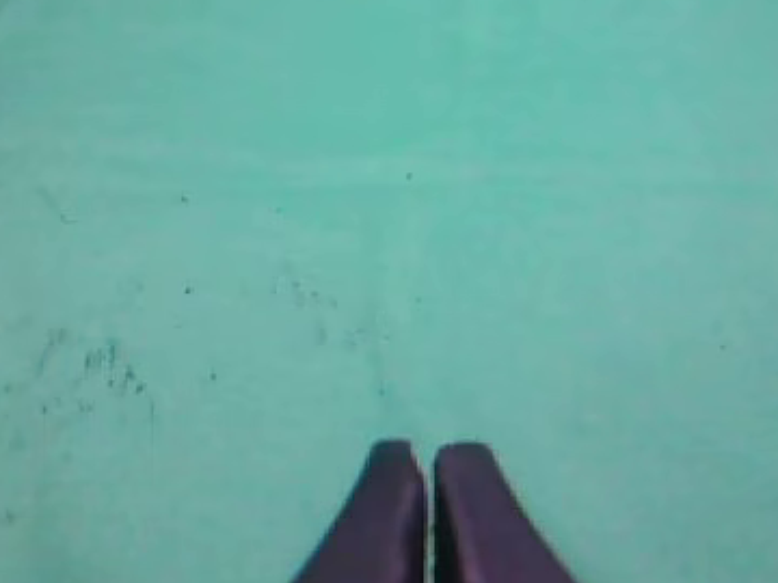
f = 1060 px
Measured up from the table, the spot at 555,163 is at zero centimetres.
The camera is twenty-three centimetres above the table.
